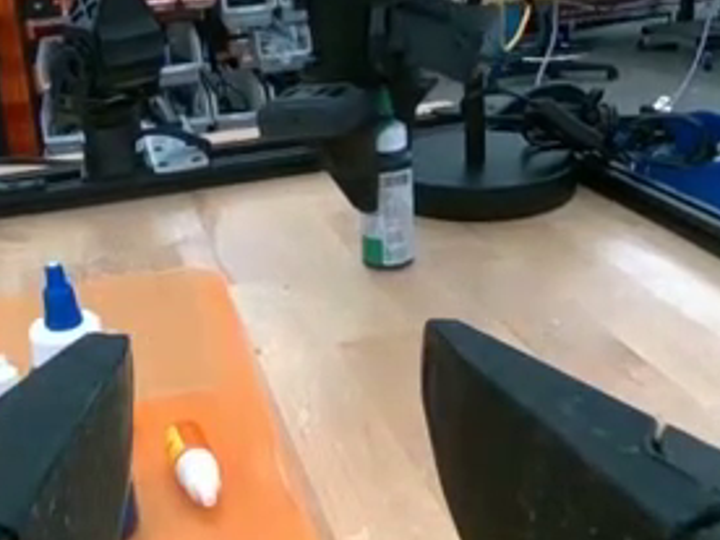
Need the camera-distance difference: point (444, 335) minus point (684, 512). approximately 3.8 centimeters
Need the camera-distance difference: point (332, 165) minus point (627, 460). approximately 46.9 centimeters
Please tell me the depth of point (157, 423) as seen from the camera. approximately 42.0 centimeters
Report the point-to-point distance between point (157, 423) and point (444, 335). approximately 34.2 centimeters
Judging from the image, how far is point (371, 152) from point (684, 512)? approximately 47.5 centimeters
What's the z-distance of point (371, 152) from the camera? approximately 53.2 centimeters
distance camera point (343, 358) approximately 47.6 centimeters
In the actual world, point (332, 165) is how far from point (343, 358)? approximately 13.4 centimeters
